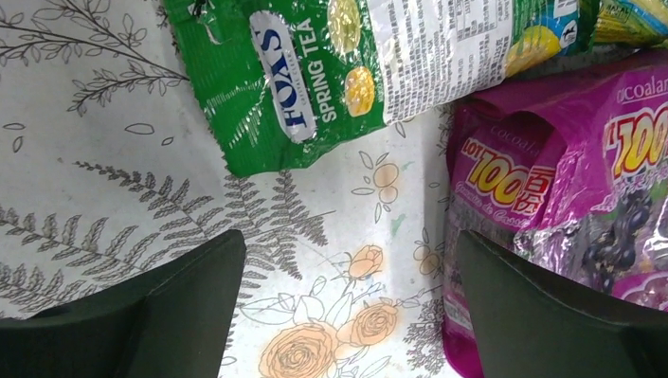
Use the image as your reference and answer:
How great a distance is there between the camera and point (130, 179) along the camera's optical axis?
0.145 meters

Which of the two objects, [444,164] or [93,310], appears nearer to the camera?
[93,310]

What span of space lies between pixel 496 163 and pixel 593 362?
111 mm

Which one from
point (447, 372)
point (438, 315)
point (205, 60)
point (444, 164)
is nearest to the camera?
point (205, 60)

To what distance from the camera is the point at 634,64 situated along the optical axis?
16.6cm

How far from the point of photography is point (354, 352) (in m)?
0.215

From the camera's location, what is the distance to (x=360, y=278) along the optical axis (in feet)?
0.651

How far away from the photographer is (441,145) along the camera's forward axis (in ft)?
0.619

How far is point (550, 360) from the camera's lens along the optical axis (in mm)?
77

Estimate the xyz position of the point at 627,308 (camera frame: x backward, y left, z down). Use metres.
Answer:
(-0.072, -0.055, 0.022)

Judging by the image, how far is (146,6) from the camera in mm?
129

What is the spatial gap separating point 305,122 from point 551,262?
115 mm

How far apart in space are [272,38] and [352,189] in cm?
7.6

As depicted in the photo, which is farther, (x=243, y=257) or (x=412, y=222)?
(x=412, y=222)

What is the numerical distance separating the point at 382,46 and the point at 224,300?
9.5 cm

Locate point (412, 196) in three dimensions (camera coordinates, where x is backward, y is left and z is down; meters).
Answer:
(-0.193, -0.038, 0.004)

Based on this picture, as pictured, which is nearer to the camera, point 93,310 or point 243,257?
point 93,310

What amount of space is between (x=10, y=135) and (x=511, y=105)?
167 mm

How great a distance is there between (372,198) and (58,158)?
118 millimetres

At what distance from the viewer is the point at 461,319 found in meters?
0.201

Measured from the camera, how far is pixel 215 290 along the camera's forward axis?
119 millimetres

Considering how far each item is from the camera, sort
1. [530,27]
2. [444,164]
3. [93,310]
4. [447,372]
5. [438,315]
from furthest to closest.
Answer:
[447,372]
[438,315]
[444,164]
[530,27]
[93,310]

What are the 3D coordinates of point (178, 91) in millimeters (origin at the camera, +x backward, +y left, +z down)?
(-140, 52, -33)
